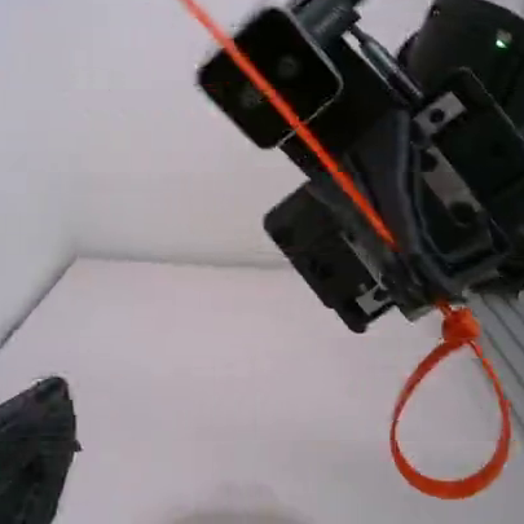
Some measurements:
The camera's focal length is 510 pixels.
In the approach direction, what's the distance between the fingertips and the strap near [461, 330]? 1.2 inches from the fingertips.
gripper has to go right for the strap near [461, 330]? Yep
